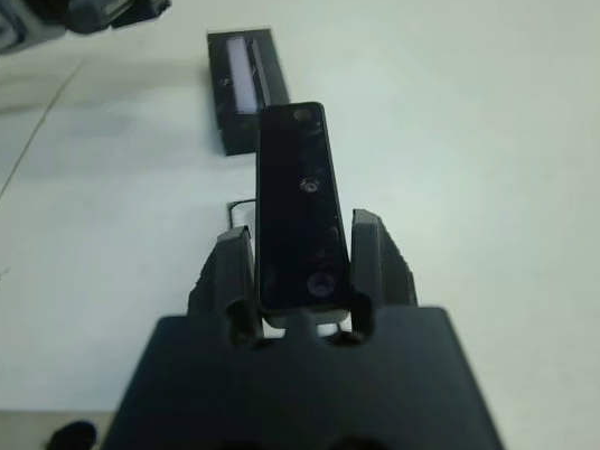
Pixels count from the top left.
<question>Which lies at a shorter distance from the camera: pixel column 175, row 112 or pixel column 311, row 296?</question>
<answer>Pixel column 311, row 296.</answer>
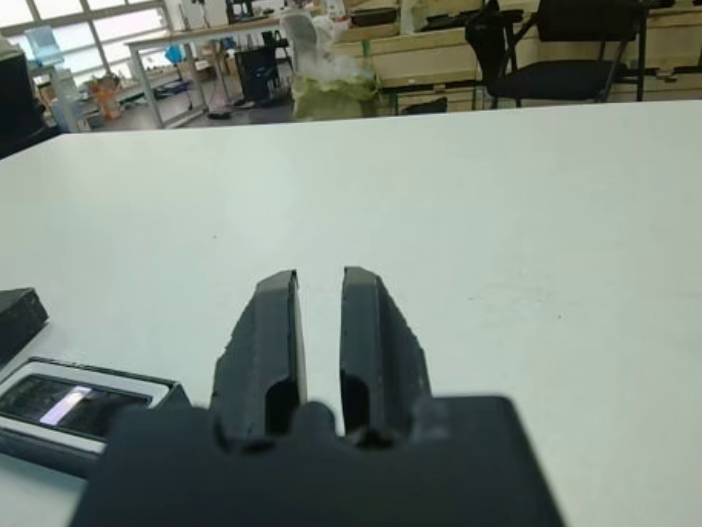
<question>Which lies at a shorter distance from the camera: pixel column 492, row 51 or pixel column 83, row 185?</question>
<answer>Pixel column 83, row 185.</answer>
